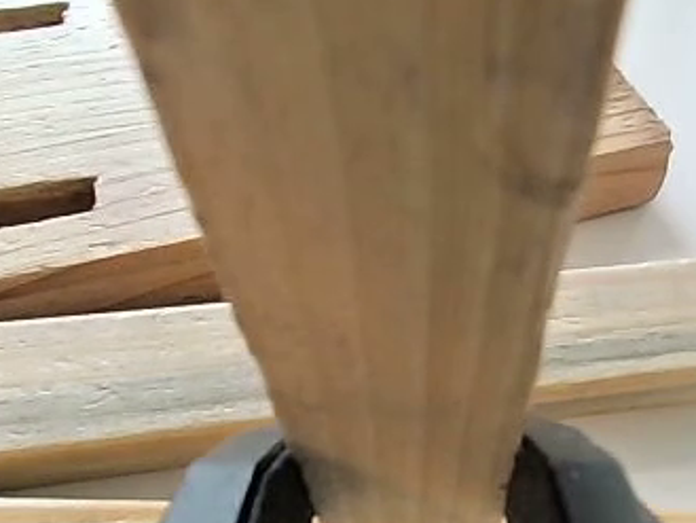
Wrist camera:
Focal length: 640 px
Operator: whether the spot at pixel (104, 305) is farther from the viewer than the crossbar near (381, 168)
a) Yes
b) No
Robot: a)
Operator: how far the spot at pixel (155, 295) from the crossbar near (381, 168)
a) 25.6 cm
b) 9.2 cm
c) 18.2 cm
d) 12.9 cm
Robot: d)
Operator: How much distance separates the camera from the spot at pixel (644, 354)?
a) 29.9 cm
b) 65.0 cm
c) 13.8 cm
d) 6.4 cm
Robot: c)
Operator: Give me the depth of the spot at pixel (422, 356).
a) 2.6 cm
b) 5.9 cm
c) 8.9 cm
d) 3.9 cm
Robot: b)
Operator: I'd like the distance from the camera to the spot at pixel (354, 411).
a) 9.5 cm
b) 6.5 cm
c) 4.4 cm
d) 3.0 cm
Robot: b)
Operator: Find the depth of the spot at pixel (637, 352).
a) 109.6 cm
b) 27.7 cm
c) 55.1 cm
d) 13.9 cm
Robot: d)
